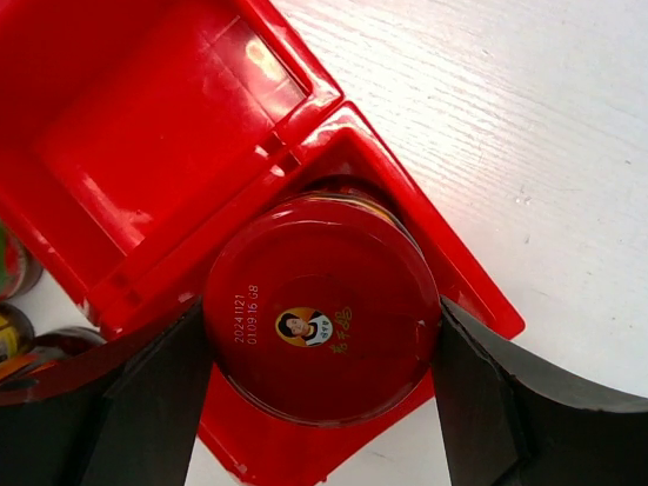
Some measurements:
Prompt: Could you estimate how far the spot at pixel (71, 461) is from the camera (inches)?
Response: 2.7

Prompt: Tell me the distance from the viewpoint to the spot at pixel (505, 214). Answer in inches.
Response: 10.2

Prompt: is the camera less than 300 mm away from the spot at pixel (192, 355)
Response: Yes.

